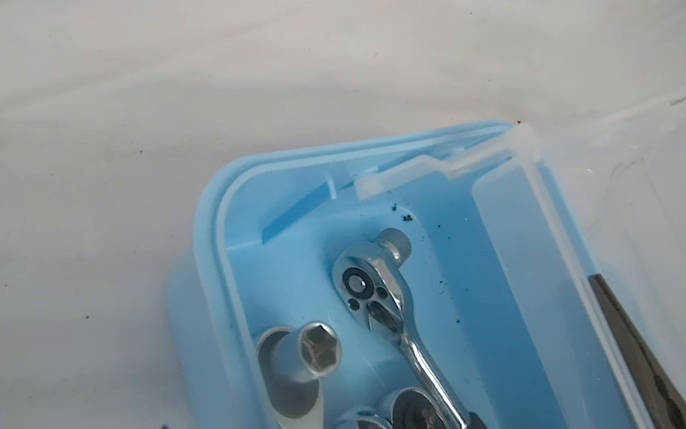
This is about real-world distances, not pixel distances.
measured distance pixel (87, 194) to pixel (590, 342):
19 centimeters
measured distance pixel (167, 109) to pixel (55, 427):
12 centimeters
measured distance pixel (490, 67) to pixel (113, 268):
28 centimeters
greater camera distance (pixel (235, 413), pixel (55, 427)):
Pixel (55, 427)
